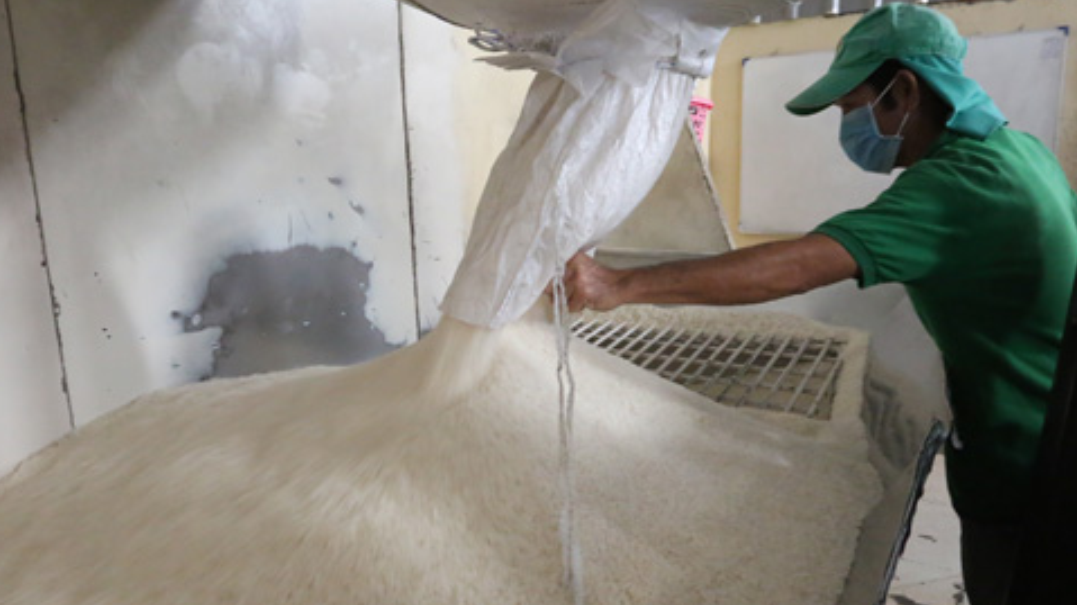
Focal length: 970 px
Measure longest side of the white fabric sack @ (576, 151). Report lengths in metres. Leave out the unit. 0.66
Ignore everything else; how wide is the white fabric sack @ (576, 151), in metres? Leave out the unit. 0.36
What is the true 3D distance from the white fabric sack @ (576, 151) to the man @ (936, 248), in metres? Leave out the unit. 0.68
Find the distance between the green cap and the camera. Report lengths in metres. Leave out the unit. 1.89
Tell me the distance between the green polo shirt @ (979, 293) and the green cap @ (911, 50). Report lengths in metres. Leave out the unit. 0.49
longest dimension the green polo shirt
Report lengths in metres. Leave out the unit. 0.73
